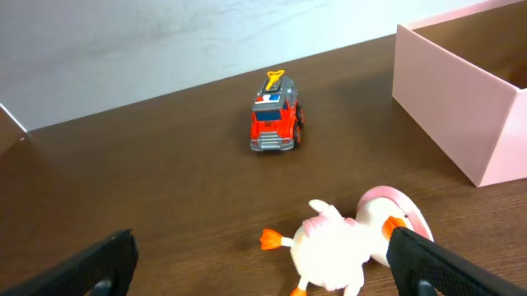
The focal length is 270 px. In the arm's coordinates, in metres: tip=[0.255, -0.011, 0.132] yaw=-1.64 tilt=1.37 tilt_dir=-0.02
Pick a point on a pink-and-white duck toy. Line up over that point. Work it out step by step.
Pink-and-white duck toy: pixel (335, 242)
Where the gripper would land: below the image
Offset right in the image: about 0.031 m
Offset up in the image: about 0.055 m
Image right, in the arm's axes = (cos(yaw), sin(yaw)) = (cos(-1.64), sin(-1.64)) = (-0.069, -0.998)
Image up, in the arm's axes = (-sin(yaw), cos(yaw)) = (0.998, -0.069)
Move = offset right * image right + offset up * image up = 0.031 * (-0.069, -0.998) + 0.055 * (0.998, -0.069) = (0.053, -0.035) m
New position = tip + move = (0.255, -0.011) + (0.053, -0.035) = (0.308, -0.046) m
Distance to move = sqrt(0.053^2 + (-0.035)^2) = 0.064 m
Lined up already (within 0.02 m)? 0.064 >= 0.02, so no
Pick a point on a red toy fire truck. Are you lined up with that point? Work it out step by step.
Red toy fire truck: pixel (278, 116)
Where the gripper would land: below the image
Offset right in the image: about -0.003 m
Offset up in the image: about 0.224 m
Image right, in the arm's axes = (cos(yaw), sin(yaw)) = (cos(-1.64), sin(-1.64)) = (-0.069, -0.998)
Image up, in the arm's axes = (-sin(yaw), cos(yaw)) = (0.998, -0.069)
Move = offset right * image right + offset up * image up = -0.003 * (-0.069, -0.998) + 0.224 * (0.998, -0.069) = (0.224, -0.012) m
New position = tip + move = (0.255, -0.011) + (0.224, -0.012) = (0.479, -0.023) m
Distance to move = sqrt(0.224^2 + (-0.012)^2) = 0.224 m
Lined up (within 0.02 m)? 0.224 >= 0.02, so no
